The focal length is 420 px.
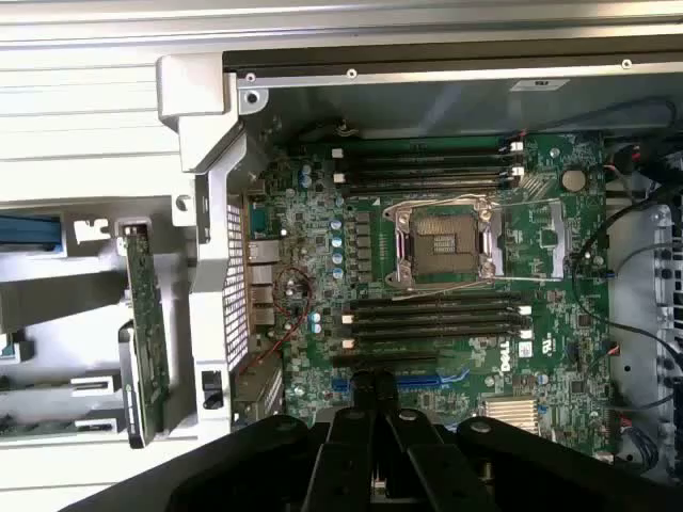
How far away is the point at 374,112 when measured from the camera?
0.276 metres

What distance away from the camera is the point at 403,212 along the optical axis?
13.93 inches

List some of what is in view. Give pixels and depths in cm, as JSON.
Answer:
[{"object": "green motherboard", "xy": [320, 268], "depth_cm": 35.8}, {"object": "processor socket", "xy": [443, 239], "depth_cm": 35.6}]

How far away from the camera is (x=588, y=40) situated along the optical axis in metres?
0.213

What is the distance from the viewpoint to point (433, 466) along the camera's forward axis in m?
0.082

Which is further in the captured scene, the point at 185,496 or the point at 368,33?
the point at 368,33

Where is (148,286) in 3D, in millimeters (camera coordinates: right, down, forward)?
(-148, 20, 324)

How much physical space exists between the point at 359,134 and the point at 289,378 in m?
0.215

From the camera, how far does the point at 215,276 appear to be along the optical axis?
21.5 centimetres

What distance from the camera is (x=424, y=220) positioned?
356mm

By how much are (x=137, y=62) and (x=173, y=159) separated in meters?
0.093

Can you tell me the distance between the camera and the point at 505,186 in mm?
350

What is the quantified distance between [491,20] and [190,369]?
0.408 m

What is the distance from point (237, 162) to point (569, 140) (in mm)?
289

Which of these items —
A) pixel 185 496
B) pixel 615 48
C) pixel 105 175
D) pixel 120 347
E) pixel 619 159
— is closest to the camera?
pixel 185 496

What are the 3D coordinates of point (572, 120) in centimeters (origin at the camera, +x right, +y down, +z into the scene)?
(17.8, -10.8, 32.0)

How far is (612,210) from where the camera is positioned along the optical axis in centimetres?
35.8

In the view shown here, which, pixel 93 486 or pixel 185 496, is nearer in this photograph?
pixel 185 496
